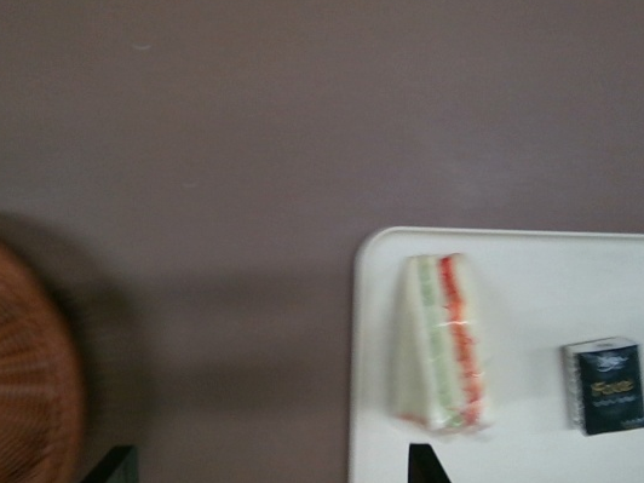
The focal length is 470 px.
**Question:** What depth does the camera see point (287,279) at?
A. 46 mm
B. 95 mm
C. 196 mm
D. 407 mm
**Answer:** D. 407 mm

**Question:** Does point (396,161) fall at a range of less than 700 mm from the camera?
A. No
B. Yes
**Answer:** B. Yes

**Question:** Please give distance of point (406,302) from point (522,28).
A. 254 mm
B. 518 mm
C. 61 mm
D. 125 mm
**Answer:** A. 254 mm

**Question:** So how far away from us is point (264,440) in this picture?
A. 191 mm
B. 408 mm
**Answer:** B. 408 mm

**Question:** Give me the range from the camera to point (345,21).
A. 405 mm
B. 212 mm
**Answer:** A. 405 mm

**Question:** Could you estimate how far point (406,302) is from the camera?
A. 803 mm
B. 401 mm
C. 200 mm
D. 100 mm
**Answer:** B. 401 mm

